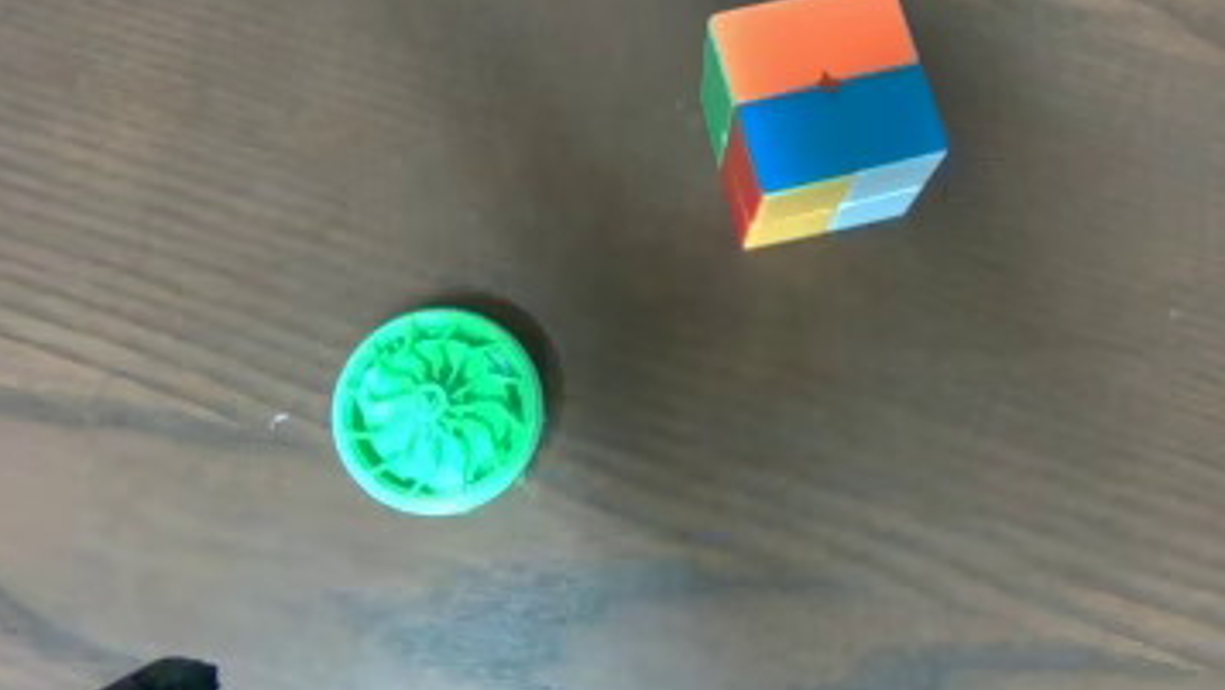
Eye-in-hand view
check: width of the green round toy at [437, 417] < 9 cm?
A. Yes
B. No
A.
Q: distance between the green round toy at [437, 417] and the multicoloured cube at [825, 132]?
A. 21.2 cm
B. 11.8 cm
B.
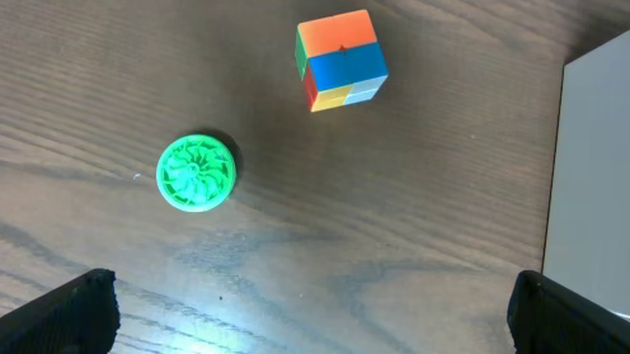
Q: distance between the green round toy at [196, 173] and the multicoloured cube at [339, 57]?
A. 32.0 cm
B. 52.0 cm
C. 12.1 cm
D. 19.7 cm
C.
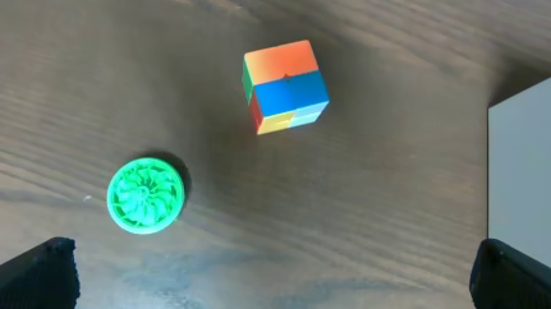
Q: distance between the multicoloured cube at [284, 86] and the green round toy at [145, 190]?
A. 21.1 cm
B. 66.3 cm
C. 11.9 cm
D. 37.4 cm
C.
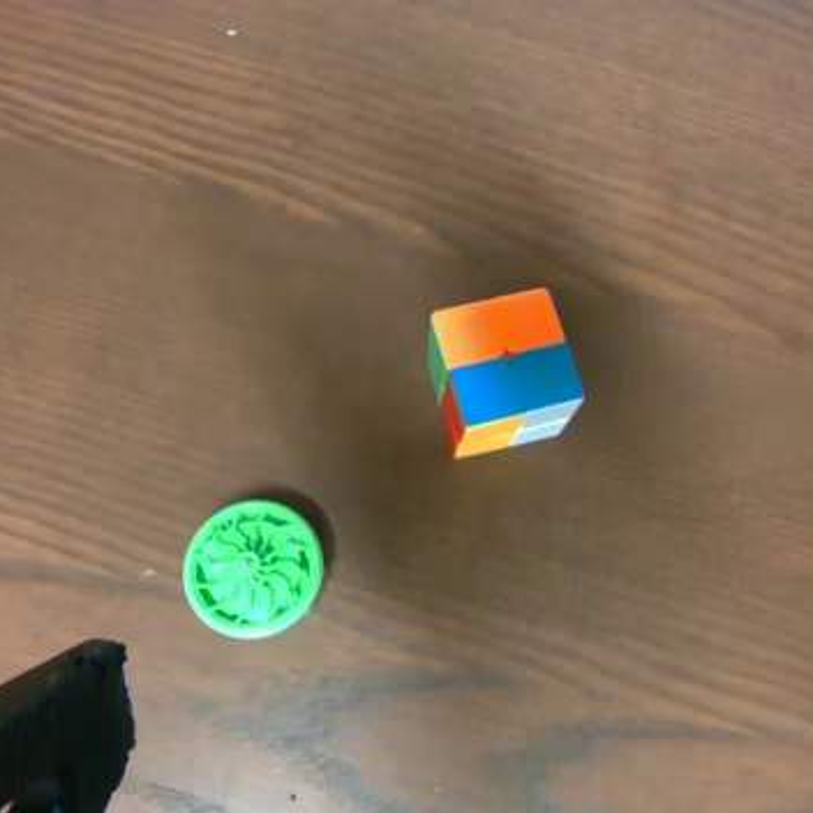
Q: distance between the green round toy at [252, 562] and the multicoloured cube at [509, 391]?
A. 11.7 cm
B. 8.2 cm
A.
